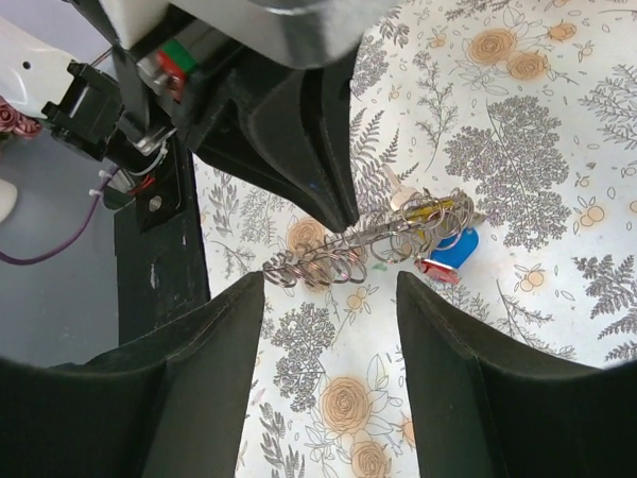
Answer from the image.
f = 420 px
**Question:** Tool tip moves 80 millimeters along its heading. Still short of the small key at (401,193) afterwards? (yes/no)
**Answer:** yes

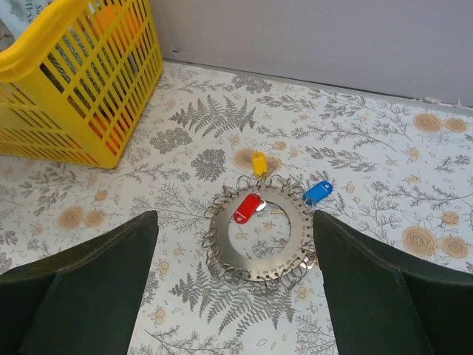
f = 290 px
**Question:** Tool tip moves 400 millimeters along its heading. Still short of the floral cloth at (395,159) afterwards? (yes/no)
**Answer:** no

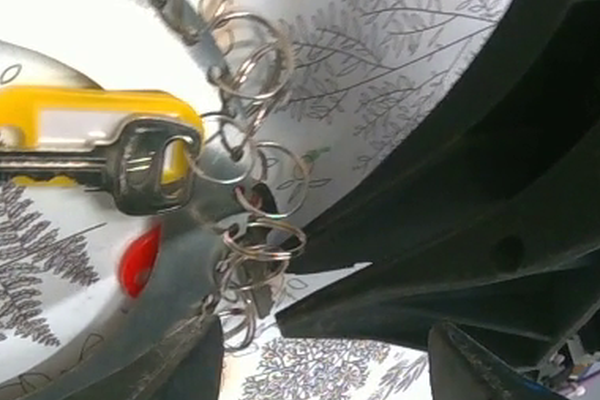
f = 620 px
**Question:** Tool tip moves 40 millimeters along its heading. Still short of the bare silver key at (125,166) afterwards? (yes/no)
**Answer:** no

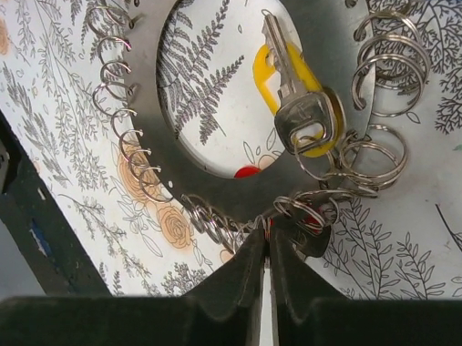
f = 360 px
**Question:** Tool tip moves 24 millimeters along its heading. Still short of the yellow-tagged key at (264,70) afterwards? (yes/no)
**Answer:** yes

